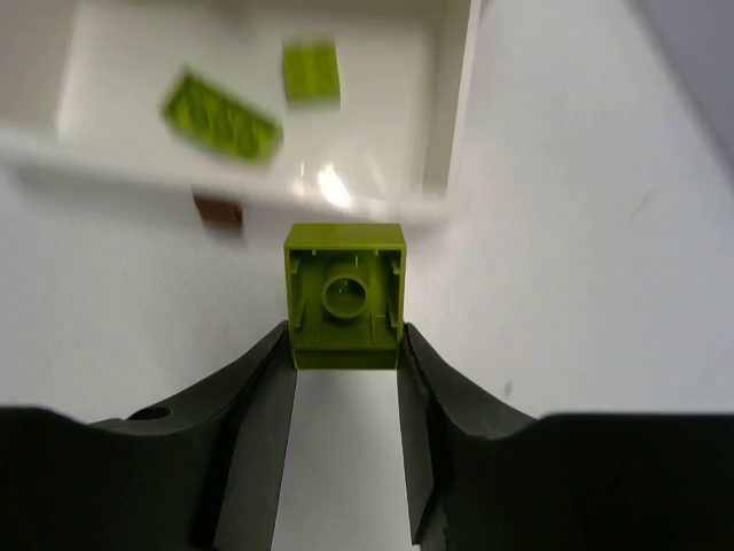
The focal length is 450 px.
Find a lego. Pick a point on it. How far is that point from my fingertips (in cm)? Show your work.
Where the fingertips would meet: at (348, 332), depth ≈ 14.9 cm
Lego: at (345, 269), depth ≈ 12.4 cm
Ahead = object depth − fingertip depth = 12.4 − 14.9 = -2.5 cm
Right of the fingertips ≈ 0.0 cm
Down from the fingertips ≈ -2.0 cm
Straight-line distance = √(ahead² + right² + down²) = √((-2.5)² + 0.0² + (-2.0)²) = 3.2 cm
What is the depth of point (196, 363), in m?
0.282
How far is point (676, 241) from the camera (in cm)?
31.3
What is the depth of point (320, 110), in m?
0.295
